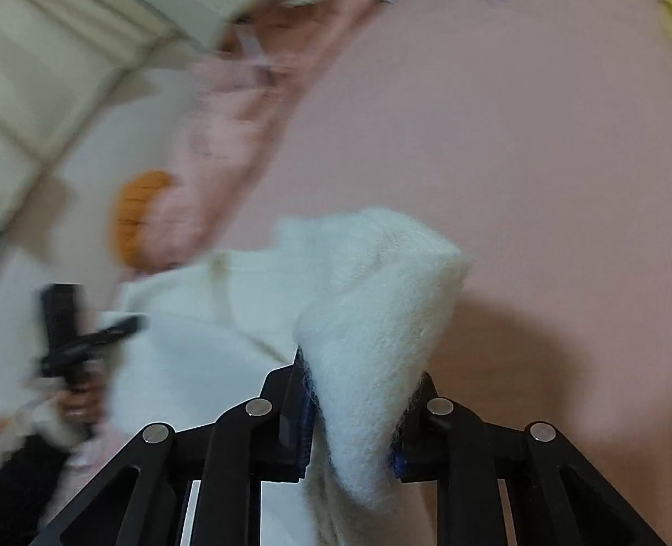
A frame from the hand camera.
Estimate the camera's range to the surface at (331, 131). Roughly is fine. roughly 22 inches
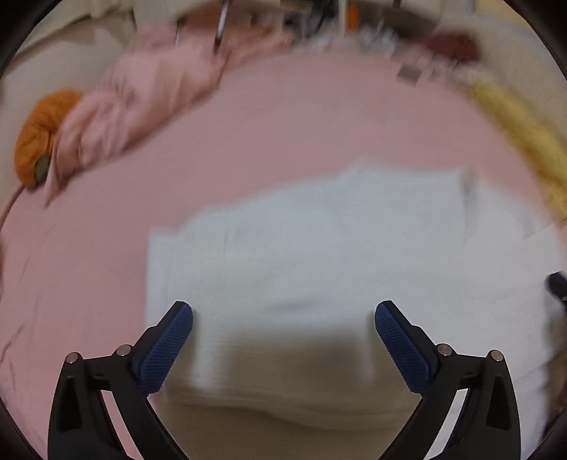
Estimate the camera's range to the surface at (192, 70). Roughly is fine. roughly 13 inches
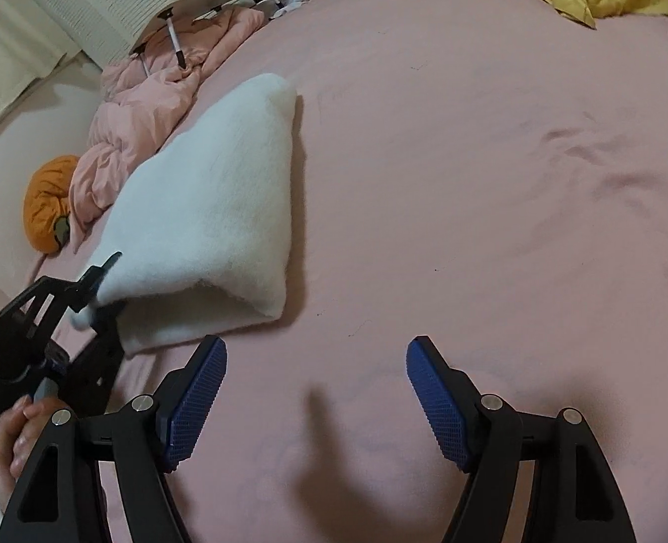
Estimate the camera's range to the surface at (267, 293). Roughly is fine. roughly 7 inches
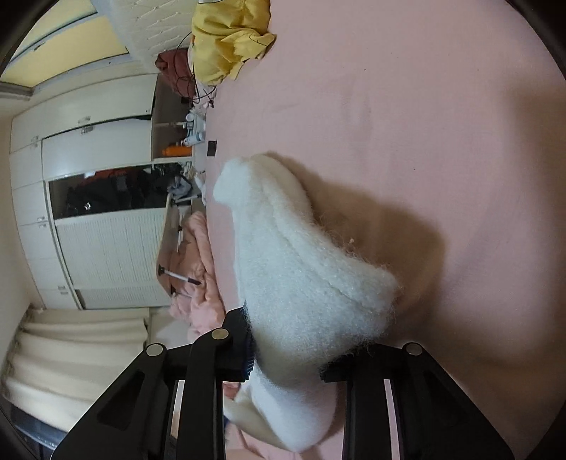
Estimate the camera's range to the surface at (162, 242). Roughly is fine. roughly 42 inches
